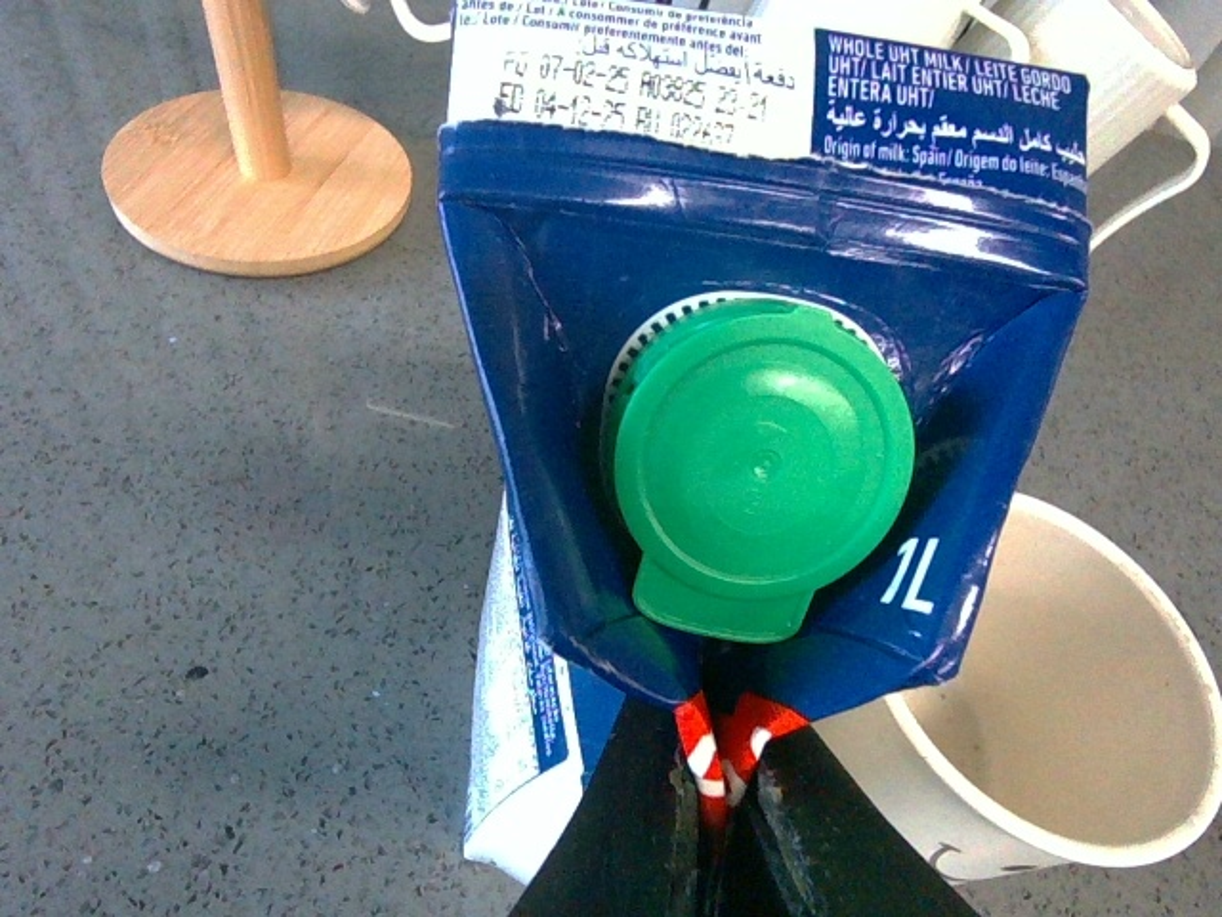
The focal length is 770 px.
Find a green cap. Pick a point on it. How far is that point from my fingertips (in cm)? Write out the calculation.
Where the fingertips would meet: at (678, 631), depth ~ 10.2 cm
Green cap: at (762, 469), depth ~ 7.7 cm
Ahead = object depth - fingertip depth = 7.7 - 10.2 = -2.5 cm
Right of the fingertips ~ 0.6 cm
Down from the fingertips ~ -2.2 cm
Distance = sqrt(ahead**2 + right**2 + down**2) = sqrt((-2.5)**2 + 0.6**2 + (-2.2)**2) = 3.4 cm
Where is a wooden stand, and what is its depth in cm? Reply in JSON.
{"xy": [256, 172], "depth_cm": 33.5}
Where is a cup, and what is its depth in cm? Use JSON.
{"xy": [1072, 709], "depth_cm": 22.0}
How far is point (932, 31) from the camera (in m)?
0.28
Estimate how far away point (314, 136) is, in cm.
36.3
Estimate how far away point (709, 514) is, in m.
0.08
